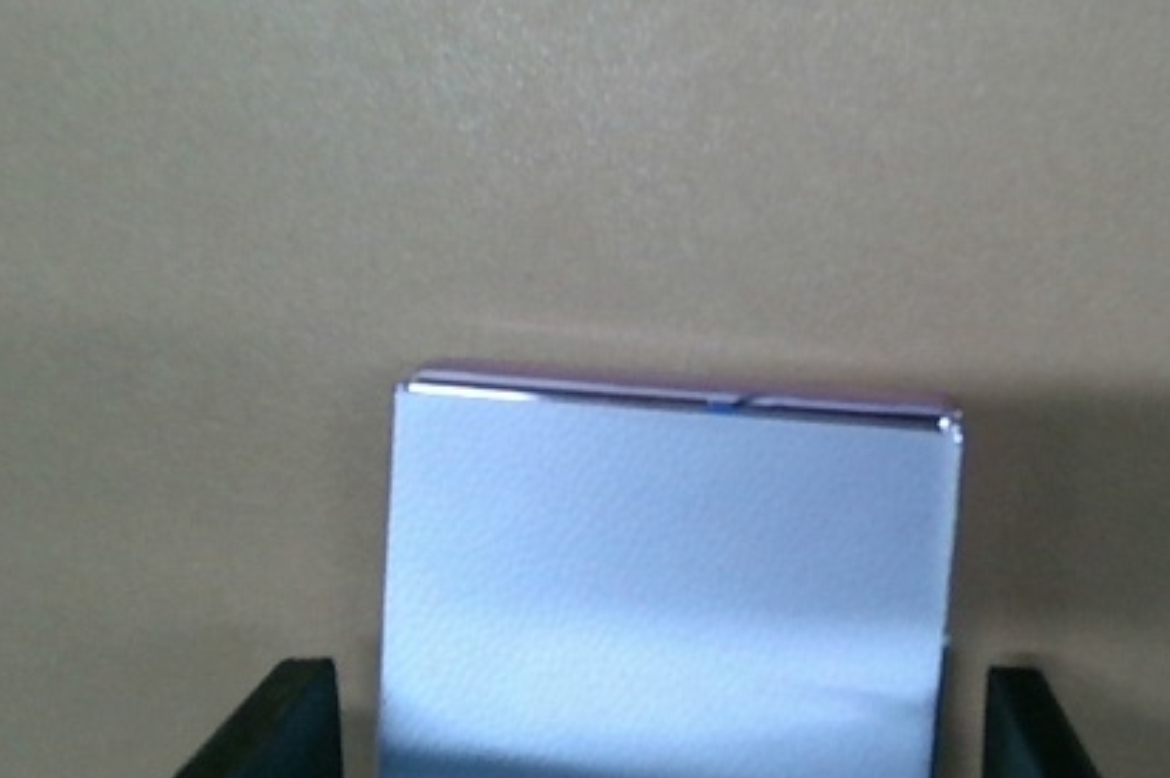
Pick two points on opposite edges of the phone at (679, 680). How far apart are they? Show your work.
Physical size ≈ 7.0 cm
Opposite edges: (380, 665), (939, 694)
Apparent size = √((939 − 380)² + (694 − 665)²) = 560 px
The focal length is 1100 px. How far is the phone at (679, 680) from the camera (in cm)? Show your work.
Depth = focal length × physical size / apparent size = 1100 × 7.0 / 560 = 13.8 cm
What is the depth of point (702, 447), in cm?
13.4
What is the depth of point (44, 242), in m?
0.163
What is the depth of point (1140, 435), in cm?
15.2
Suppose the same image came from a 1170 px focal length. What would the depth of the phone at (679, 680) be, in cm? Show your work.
Depth = focal length × physical size / apparent size = 1170 × 7.0 / 560 = 14.6 cm
